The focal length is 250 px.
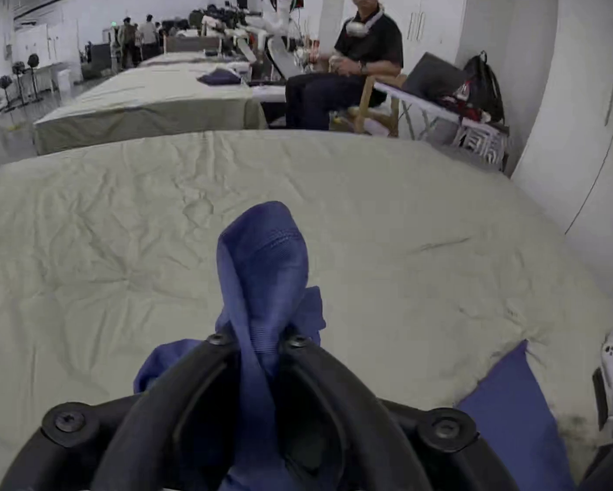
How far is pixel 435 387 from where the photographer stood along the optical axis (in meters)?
0.253

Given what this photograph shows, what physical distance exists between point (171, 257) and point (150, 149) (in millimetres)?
369

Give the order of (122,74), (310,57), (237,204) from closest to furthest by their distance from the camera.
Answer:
(237,204) < (310,57) < (122,74)

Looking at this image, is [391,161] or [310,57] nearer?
[391,161]

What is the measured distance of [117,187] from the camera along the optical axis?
369 mm

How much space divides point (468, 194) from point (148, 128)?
1.228 m

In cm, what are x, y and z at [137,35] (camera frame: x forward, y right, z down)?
(348.8, -388.2, -502.8)

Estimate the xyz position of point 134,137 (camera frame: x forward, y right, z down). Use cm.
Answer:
(83.5, -74.2, -46.4)

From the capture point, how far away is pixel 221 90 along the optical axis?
1.024 m

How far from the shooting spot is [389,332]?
0.981ft

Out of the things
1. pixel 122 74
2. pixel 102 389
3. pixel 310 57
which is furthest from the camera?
pixel 122 74

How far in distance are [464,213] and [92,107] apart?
146.2 centimetres

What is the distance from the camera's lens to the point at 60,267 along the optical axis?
0.231 m

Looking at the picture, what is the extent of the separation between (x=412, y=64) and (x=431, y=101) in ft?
3.618

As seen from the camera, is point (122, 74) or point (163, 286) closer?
point (163, 286)

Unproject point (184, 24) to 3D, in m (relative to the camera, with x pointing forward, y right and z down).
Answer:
(3.861, -2.764, -5.375)

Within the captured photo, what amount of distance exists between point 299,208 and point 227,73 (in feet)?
4.239

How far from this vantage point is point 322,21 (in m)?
2.538

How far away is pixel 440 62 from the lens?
2.404 ft

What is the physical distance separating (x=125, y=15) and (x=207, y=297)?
736.0 centimetres

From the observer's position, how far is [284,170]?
20.26 inches

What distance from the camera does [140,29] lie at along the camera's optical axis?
11.236 ft

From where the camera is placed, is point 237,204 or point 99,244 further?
point 237,204
